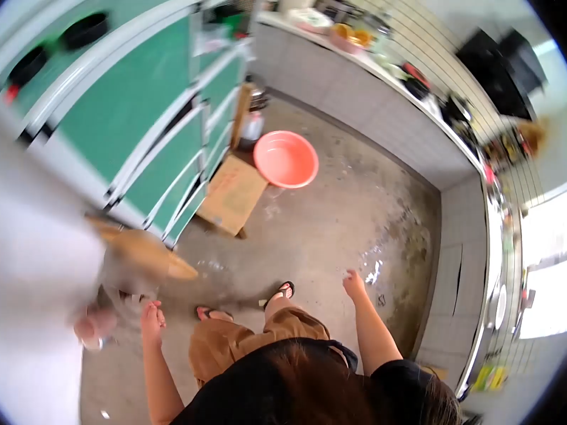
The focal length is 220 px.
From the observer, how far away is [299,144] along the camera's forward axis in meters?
1.380

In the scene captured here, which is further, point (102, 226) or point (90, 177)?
point (102, 226)

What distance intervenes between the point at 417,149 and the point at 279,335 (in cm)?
166.5

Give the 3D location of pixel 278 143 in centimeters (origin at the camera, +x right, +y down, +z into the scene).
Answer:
(-3.1, -43.2, 133.0)

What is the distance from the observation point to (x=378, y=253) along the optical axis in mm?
1596

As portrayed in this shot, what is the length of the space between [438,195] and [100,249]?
8.977ft

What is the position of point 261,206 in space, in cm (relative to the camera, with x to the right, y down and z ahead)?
(-13.7, -3.6, 139.2)

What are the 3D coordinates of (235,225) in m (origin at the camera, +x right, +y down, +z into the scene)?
(-0.277, 0.074, 1.236)

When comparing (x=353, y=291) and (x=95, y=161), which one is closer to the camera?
(x=95, y=161)

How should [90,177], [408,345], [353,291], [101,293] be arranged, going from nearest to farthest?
[90,177]
[353,291]
[101,293]
[408,345]

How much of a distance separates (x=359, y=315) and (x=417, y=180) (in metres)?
1.803

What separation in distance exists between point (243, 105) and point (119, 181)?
846 millimetres

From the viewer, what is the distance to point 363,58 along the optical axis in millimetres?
1089

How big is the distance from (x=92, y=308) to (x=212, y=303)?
28.08 inches

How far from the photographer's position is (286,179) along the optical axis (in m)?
1.380

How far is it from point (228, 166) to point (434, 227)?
1.916 m

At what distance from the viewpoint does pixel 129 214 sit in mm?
537

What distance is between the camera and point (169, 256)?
1.028m

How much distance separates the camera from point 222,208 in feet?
3.930

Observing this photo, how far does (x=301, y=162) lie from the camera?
138.6 cm

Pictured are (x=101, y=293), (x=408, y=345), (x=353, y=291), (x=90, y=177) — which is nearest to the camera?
(x=90, y=177)

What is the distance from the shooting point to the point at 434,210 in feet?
5.908

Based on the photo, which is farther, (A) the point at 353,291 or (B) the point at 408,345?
(B) the point at 408,345
